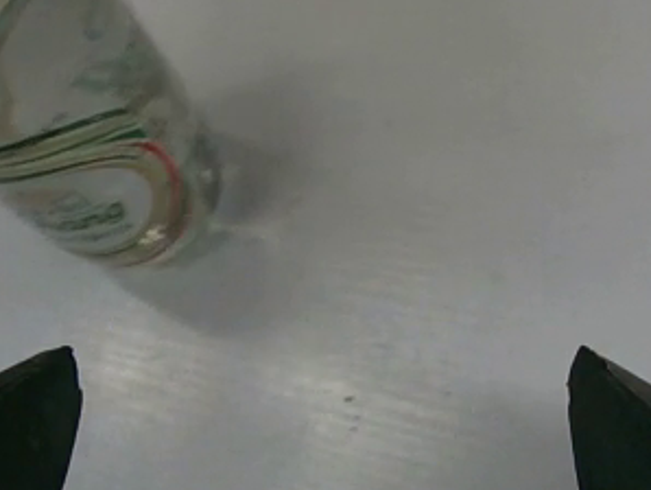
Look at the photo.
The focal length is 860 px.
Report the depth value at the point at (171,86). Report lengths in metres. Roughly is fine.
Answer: ~0.26 metres.
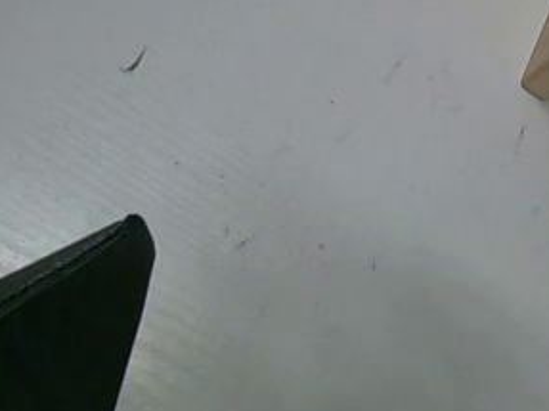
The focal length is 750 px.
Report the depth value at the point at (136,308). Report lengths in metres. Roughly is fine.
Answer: ~0.15 metres.
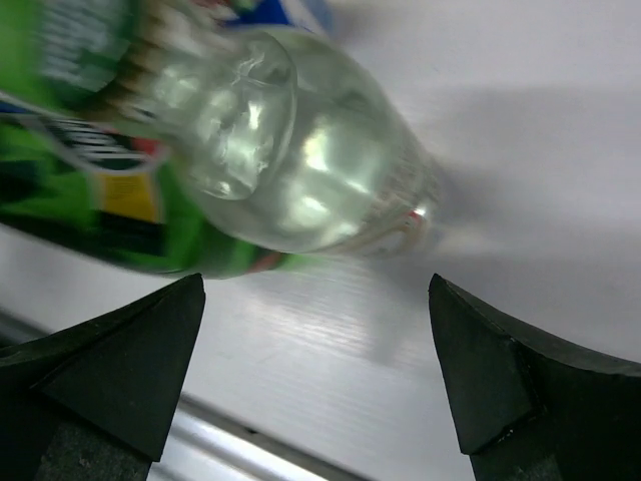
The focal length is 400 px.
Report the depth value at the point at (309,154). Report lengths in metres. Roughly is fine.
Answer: ~0.11 metres.
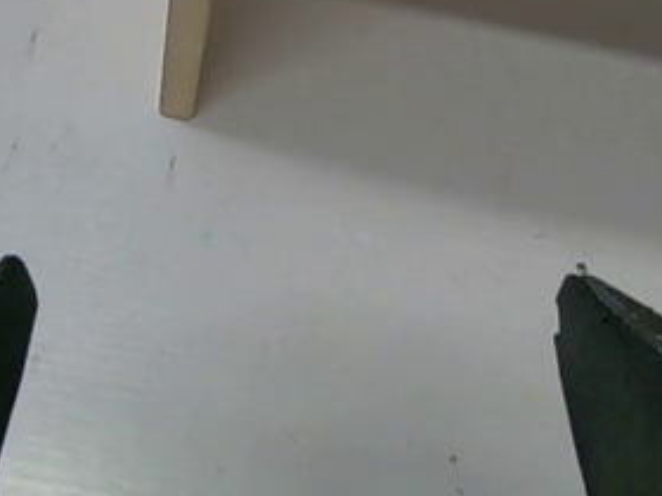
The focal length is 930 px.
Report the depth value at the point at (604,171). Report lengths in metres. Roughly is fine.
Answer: ~0.43 metres.
